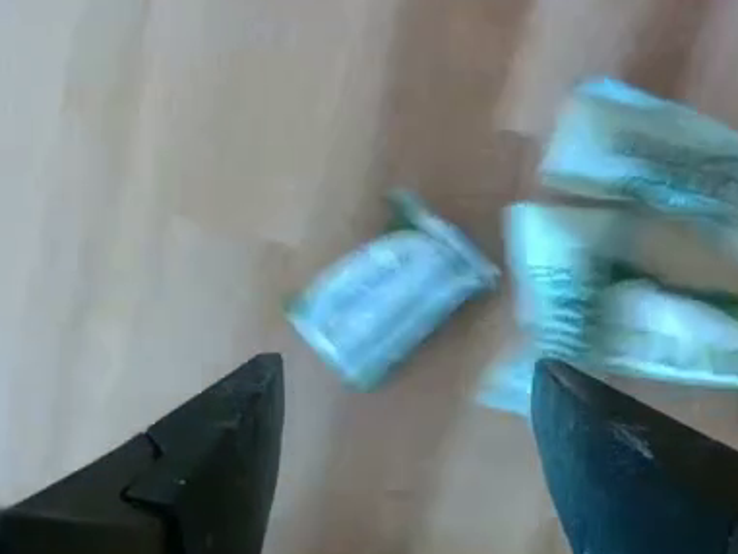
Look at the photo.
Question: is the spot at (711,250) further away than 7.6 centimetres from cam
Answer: Yep.

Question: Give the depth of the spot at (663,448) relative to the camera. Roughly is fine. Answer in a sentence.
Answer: The z-distance from the camera to the spot at (663,448) is 7 centimetres.

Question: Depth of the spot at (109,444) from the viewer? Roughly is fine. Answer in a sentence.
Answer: Seen from the camera, the spot at (109,444) lies at a depth of 21 centimetres.

